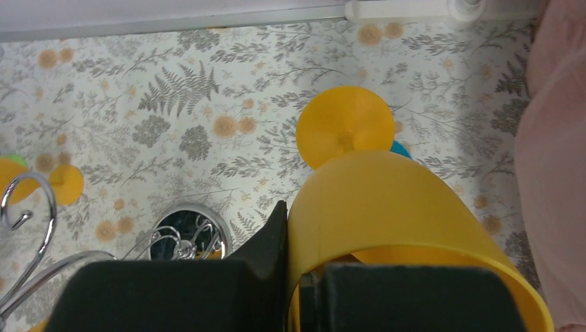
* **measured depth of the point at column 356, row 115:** 21.1 centimetres
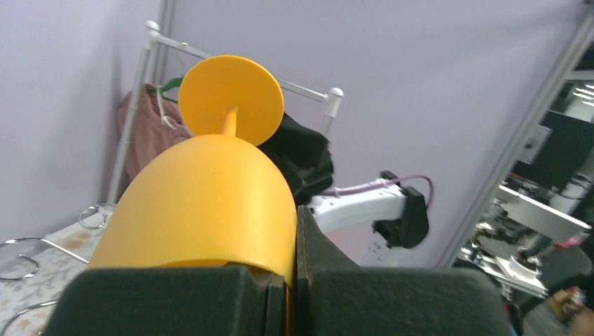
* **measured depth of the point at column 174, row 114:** 78.1 centimetres
